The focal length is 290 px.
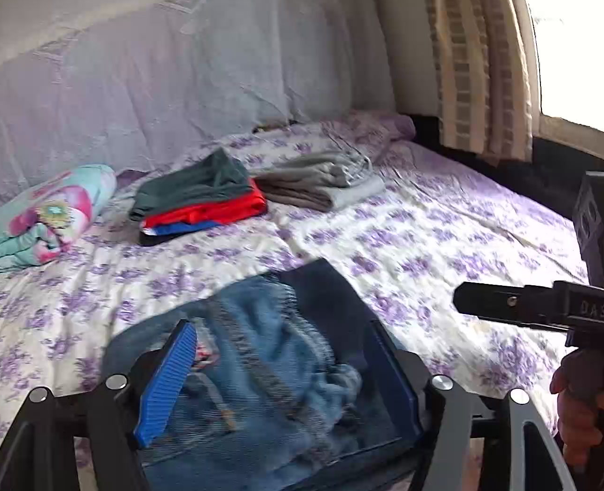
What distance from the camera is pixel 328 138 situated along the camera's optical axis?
2.875ft

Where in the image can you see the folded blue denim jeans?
(262, 395)

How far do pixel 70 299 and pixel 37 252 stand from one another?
216 mm

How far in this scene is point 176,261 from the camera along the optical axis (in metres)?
0.417

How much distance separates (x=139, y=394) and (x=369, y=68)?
1125 mm

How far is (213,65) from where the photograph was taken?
2.372 feet

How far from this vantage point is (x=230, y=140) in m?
0.808

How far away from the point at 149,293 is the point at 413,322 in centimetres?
32.8

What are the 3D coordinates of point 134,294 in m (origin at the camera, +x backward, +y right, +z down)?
(-0.344, -0.228, 0.067)

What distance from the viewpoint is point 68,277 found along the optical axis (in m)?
0.364

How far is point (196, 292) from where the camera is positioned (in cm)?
34.3

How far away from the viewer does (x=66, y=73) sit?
1.808ft

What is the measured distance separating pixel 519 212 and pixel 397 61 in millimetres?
748

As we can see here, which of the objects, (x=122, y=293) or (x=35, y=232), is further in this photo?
(x=35, y=232)

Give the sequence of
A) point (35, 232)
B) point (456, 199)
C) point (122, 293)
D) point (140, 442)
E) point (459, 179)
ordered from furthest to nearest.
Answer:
point (459, 179) → point (456, 199) → point (35, 232) → point (122, 293) → point (140, 442)

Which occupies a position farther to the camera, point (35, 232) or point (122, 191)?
point (122, 191)

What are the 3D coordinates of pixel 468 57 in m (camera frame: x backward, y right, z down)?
(-0.547, 0.450, -0.492)

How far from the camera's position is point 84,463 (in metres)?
0.128
